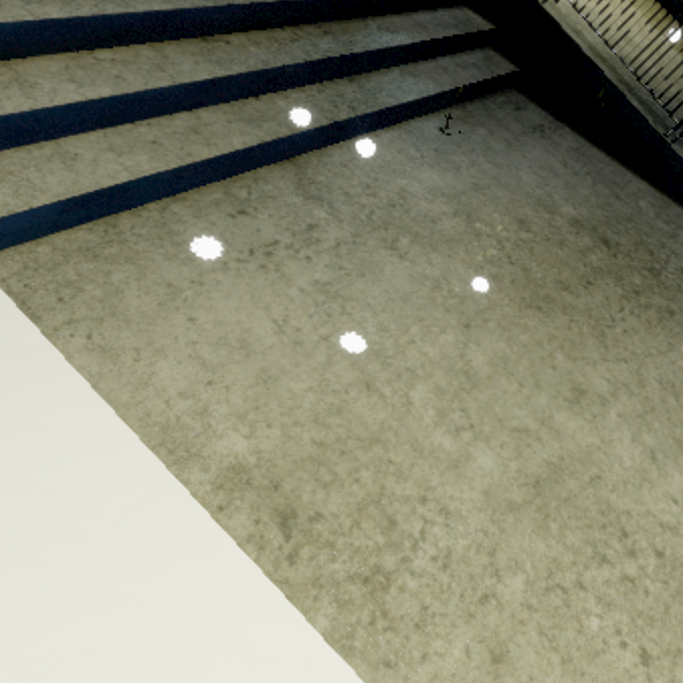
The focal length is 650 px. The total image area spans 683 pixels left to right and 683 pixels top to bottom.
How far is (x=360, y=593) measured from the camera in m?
3.10

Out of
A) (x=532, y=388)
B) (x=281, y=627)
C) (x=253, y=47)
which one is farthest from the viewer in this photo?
(x=253, y=47)

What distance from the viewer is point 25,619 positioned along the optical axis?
8.64 feet

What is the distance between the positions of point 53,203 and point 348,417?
204 cm

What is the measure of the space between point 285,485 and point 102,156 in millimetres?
2372

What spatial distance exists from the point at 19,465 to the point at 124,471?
40 cm

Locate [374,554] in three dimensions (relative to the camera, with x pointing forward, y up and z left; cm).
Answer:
(323, -102, -19)

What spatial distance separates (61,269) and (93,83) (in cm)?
128

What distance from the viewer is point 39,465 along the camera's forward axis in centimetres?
301

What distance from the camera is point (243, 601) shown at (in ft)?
9.29

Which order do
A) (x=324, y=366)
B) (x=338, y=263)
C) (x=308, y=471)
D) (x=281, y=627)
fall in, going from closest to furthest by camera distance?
(x=281, y=627), (x=308, y=471), (x=324, y=366), (x=338, y=263)

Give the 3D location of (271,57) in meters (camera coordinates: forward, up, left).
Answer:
(5.12, 2.27, 0.53)

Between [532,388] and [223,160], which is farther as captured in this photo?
[223,160]

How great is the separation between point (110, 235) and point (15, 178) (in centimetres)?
56

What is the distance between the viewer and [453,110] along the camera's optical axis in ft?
21.2

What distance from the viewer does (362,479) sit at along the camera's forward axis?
3.47 meters

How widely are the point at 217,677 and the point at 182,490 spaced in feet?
2.55

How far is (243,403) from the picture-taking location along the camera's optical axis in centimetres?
360

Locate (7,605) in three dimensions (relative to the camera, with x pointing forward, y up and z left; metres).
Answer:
(2.66, -0.94, 1.18)

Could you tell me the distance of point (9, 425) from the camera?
10.1 feet

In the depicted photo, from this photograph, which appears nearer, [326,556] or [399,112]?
[326,556]

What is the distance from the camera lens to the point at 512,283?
4.87m
